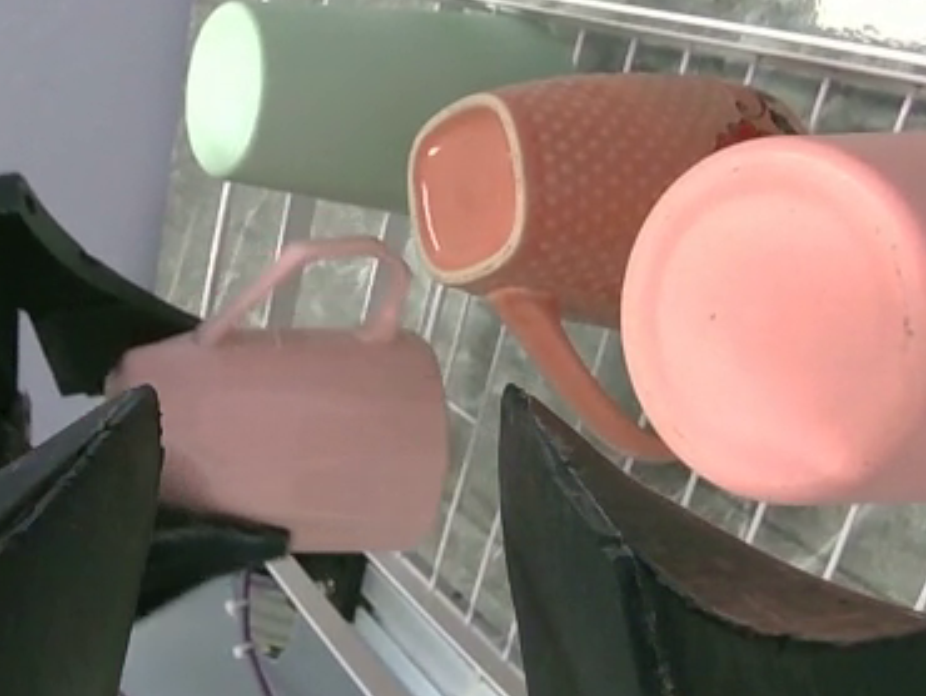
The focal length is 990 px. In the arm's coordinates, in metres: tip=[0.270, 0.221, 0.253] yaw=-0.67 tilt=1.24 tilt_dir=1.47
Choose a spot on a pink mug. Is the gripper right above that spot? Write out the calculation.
Pink mug: at (877, 319)
Spot straight below the gripper: (630, 398)
Gap right in the image ≈ 0.047 m
Gap up in the image ≈ 0.014 m
Image right, in the arm's axes = (cos(yaw), sin(yaw)) = (cos(-0.67), sin(-0.67)) = (0.784, -0.621)
Image up, in the arm's axes = (-sin(yaw), cos(yaw)) = (0.621, 0.784)
Move = gap right · image right + gap up · image up = 0.047 · (0.784, -0.621) + 0.014 · (0.621, 0.784) = (0.046, -0.018) m
Target = tip + move = (0.270, 0.221) + (0.046, -0.018) = (0.316, 0.203) m
Length of the move = √(0.046² + (-0.018)²) = 0.049 m
Lined up (within 0.02 m)? 0.049 ≥ 0.02, so no
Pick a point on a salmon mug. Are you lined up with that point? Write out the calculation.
Salmon mug: at (536, 181)
Spot straight below the gripper: (630, 398)
Gap right in the image ≈ -0.055 m
Gap up in the image ≈ 0.051 m
Image right, in the arm's axes = (cos(yaw), sin(yaw)) = (cos(-0.67), sin(-0.67)) = (0.784, -0.621)
Image up, in the arm's axes = (-sin(yaw), cos(yaw)) = (0.621, 0.784)
Move = gap right · image right + gap up · image up = -0.055 · (0.784, -0.621) + 0.051 · (0.621, 0.784) = (-0.011, 0.074) m
Target = tip + move = (0.270, 0.221) + (-0.011, 0.074) = (0.259, 0.295) m
Length of the move = √((-0.011)² + 0.074²) = 0.075 m
Lined up (within 0.02 m)? 0.075 ≥ 0.02, so no
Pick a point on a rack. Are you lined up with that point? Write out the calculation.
Rack: at (431, 652)
Spot straight below the gripper: (630, 398)
Gap right in the image ≈ -0.300 m
Gap up in the image ≈ -0.155 m
Image right, in the arm's axes = (cos(yaw), sin(yaw)) = (cos(-0.67), sin(-0.67)) = (0.784, -0.621)
Image up, in the arm's axes = (-sin(yaw), cos(yaw)) = (0.621, 0.784)
Move = gap right · image right + gap up · image up = -0.300 · (0.784, -0.621) + (-0.155) · (0.621, 0.784) = (-0.331, 0.065) m
Target = tip + move = (0.270, 0.221) + (-0.331, 0.065) = (-0.061, 0.286) m
Length of the move = √((-0.331)² + 0.065²) = 0.337 m
Lined up (within 0.02 m)? 0.337 ≥ 0.02, so no
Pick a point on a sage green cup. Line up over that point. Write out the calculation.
Sage green cup: at (309, 96)
Spot straight below the gripper: (630, 398)
Gap right in the image ≈ -0.149 m
Gap up in the image ≈ 0.090 m
Image right, in the arm's axes = (cos(yaw), sin(yaw)) = (cos(-0.67), sin(-0.67)) = (0.784, -0.621)
Image up, in the arm's axes = (-sin(yaw), cos(yaw)) = (0.621, 0.784)
Move = gap right · image right + gap up · image up = -0.149 · (0.784, -0.621) + 0.090 · (0.621, 0.784) = (-0.061, 0.163) m
Target = tip + move = (0.270, 0.221) + (-0.061, 0.163) = (0.209, 0.384) m
Length of the move = √((-0.061)² + 0.163²) = 0.174 m
Lined up before moving (within 0.02 m)? 0.174 ≥ 0.02, so no
